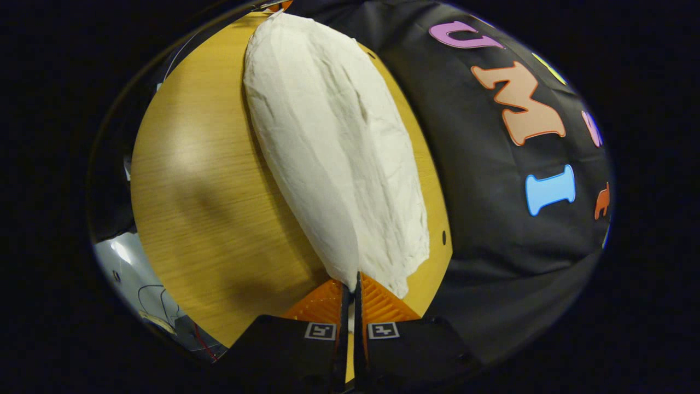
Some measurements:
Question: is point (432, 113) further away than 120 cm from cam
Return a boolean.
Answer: false

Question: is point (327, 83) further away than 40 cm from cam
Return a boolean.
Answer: false

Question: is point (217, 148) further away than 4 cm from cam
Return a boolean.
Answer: true

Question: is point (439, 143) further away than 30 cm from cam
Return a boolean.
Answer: true

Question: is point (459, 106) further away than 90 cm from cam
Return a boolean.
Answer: false

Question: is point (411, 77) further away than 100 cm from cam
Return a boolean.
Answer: false

